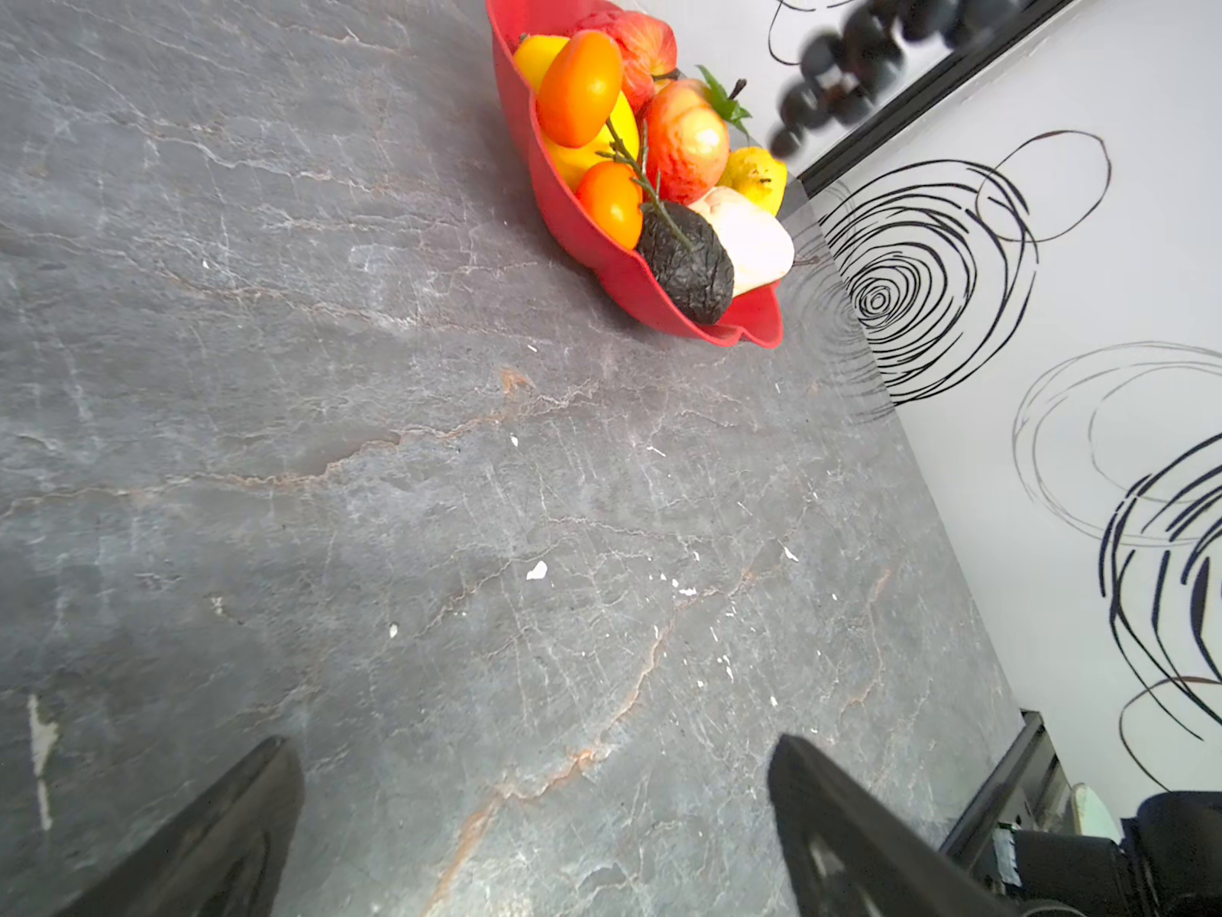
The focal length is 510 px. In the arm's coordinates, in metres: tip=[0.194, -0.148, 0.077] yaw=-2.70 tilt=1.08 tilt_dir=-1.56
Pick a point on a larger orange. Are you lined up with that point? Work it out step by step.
Larger orange: pixel (585, 74)
Going straight down, the gripper lands at: (371, 757)
Gap right in the picture: about 0.032 m
Gap up in the picture: about 0.246 m
Picture right, in the arm's axes = (cos(yaw), sin(yaw)) = (cos(-2.70), sin(-2.70)) = (-0.904, -0.427)
Picture up, in the arm's axes = (-sin(yaw), cos(yaw)) = (0.427, -0.904)
Move = gap right * picture right + gap up * picture up = 0.032 * (-0.904, -0.427) + 0.246 * (0.427, -0.904) = (0.076, -0.236) m
Goal = tip + move = (0.194, -0.148) + (0.076, -0.236) = (0.270, -0.384) m
Distance to move = sqrt(0.076^2 + (-0.236)^2) = 0.248 m
Lined up (within 0.02 m)? 0.248 >= 0.02, so no
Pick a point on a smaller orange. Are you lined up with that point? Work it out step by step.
Smaller orange: pixel (611, 199)
Going straight down, the gripper lands at: (371, 757)
Gap right in the picture: about 0.066 m
Gap up in the picture: about 0.220 m
Picture right, in the arm's axes = (cos(yaw), sin(yaw)) = (cos(-2.70), sin(-2.70)) = (-0.904, -0.427)
Picture up, in the arm's axes = (-sin(yaw), cos(yaw)) = (0.427, -0.904)
Move = gap right * picture right + gap up * picture up = 0.066 * (-0.904, -0.427) + 0.220 * (0.427, -0.904) = (0.034, -0.227) m
Goal = tip + move = (0.194, -0.148) + (0.034, -0.227) = (0.228, -0.375) m
Distance to move = sqrt(0.034^2 + (-0.227)^2) = 0.230 m
Lined up (within 0.02 m)? 0.230 >= 0.02, so no
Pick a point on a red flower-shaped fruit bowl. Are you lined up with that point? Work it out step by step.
Red flower-shaped fruit bowl: pixel (570, 218)
Going straight down, the gripper lands at: (371, 757)
Gap right in the picture: about 0.051 m
Gap up in the picture: about 0.209 m
Picture right, in the arm's axes = (cos(yaw), sin(yaw)) = (cos(-2.70), sin(-2.70)) = (-0.904, -0.427)
Picture up, in the arm's axes = (-sin(yaw), cos(yaw)) = (0.427, -0.904)
Move = gap right * picture right + gap up * picture up = 0.051 * (-0.904, -0.427) + 0.209 * (0.427, -0.904) = (0.043, -0.211) m
Goal = tip + move = (0.194, -0.148) + (0.043, -0.211) = (0.237, -0.359) m
Distance to move = sqrt(0.043^2 + (-0.211)^2) = 0.215 m
Lined up (within 0.02 m)? 0.215 >= 0.02, so no
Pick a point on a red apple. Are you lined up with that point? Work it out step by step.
Red apple: pixel (641, 36)
Going straight down, the gripper lands at: (371, 757)
Gap right in the picture: about 0.081 m
Gap up in the picture: about 0.337 m
Picture right, in the arm's axes = (cos(yaw), sin(yaw)) = (cos(-2.70), sin(-2.70)) = (-0.904, -0.427)
Picture up, in the arm's axes = (-sin(yaw), cos(yaw)) = (0.427, -0.904)
Move = gap right * picture right + gap up * picture up = 0.081 * (-0.904, -0.427) + 0.337 * (0.427, -0.904) = (0.071, -0.339) m
Goal = tip + move = (0.194, -0.148) + (0.071, -0.339) = (0.265, -0.487) m
Distance to move = sqrt(0.071^2 + (-0.339)^2) = 0.346 m
Lined up (within 0.02 m)? 0.346 >= 0.02, so no
